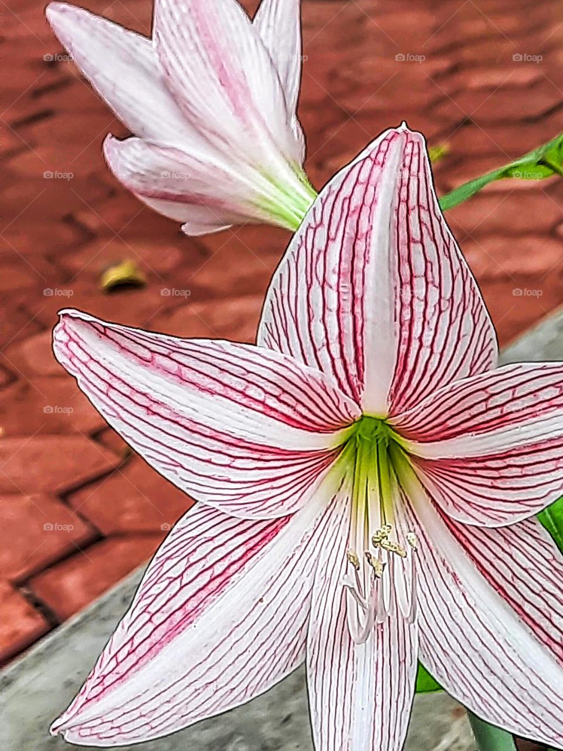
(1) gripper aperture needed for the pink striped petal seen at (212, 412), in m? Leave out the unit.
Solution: 0.038
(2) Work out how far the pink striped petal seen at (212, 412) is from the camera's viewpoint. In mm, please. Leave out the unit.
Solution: 390
